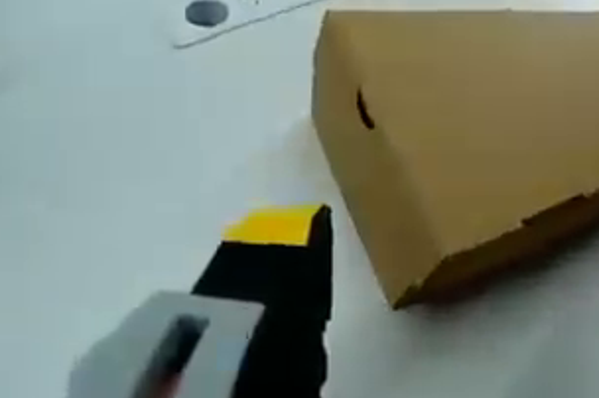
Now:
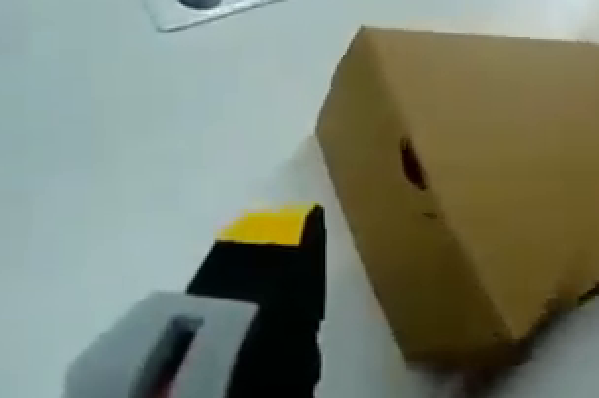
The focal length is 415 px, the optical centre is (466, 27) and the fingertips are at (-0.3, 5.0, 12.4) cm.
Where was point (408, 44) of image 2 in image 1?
[377, 23]
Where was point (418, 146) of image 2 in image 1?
[371, 101]
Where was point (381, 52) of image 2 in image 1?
[351, 32]
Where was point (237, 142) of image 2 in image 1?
[241, 129]
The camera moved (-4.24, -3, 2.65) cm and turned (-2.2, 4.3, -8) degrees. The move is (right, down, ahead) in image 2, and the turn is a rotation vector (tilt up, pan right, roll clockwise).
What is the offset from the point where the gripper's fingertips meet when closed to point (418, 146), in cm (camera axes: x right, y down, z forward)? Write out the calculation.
Match in image 1: (371, 101)
Lens distortion: small
Without the rotation = (371, 101) rotated by (2.2, -4.3, 8) degrees = (330, 70)
Shift in x = 330 - 418 = -88 px
Pixels from centre = 330 - 466 = -136 px
Depth = (focal length * move right - pixels from centre * move ahead) / shift = (415 * (-4.24) - (-136) * 2.65) / (-88) = (-1759.6 - (-360.4)) / (-88) = -1399.2 / (-88) = 15.9 cm
Right of the camera ≈ -1.9 cm
Down from the camera ≈ 4.7 cm
Offset = (right, down, depth) - fingertips = (-1.9, 4.7, 15.9) - (-0.3, 5.0, 12.4) = (-1.6, -0.3, 3.5) cm
Between the fingers? no
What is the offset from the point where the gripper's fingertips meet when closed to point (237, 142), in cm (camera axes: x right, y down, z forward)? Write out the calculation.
Match in image 1: (241, 129)
Lens distortion: too large to triangulate
Depth by eye ≈ 20.3 cm
Right of the camera ≈ -13.0 cm
Down from the camera ≈ 6.5 cm
Offset = (right, down, depth) - fingertips = (-13.0, 6.5, 20.3) - (-0.3, 5.0, 12.4) = (-12.7, 1.5, 7.9) cm
Between the fingers? no
